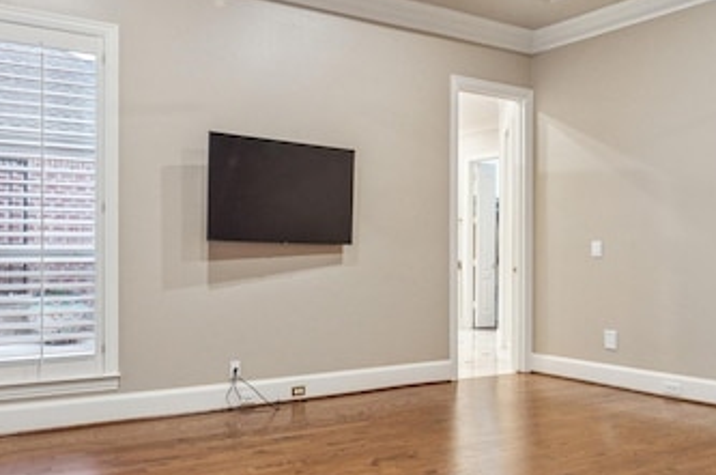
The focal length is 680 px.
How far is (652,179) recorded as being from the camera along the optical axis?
5587 mm

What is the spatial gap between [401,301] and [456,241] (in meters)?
0.76

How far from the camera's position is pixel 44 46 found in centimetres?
368

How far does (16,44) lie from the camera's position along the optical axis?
3.58 meters

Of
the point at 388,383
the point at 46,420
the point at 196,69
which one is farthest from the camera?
the point at 388,383

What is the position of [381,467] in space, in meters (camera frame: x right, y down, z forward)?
(0.10, 1.14, 3.38)

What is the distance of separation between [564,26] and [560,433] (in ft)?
11.7

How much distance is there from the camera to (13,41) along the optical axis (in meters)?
3.57

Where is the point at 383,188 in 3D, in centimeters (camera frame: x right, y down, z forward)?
(17, -38, 537)

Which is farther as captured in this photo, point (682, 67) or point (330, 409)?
point (682, 67)

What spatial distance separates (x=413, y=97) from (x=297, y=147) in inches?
51.2

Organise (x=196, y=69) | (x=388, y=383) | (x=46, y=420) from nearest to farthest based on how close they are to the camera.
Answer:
1. (x=46, y=420)
2. (x=196, y=69)
3. (x=388, y=383)

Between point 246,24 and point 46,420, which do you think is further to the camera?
point 246,24

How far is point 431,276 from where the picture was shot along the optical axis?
564 cm

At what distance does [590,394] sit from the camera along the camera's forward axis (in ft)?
17.8

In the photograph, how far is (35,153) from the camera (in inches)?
142

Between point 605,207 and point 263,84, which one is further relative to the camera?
point 605,207

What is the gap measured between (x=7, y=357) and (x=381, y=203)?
296 cm

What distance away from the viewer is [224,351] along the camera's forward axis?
14.4ft

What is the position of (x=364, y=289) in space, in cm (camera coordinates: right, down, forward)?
(2, 39, 520)

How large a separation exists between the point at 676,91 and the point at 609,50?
2.28 feet

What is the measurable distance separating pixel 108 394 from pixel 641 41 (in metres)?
4.74

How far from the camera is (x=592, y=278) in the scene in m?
5.95
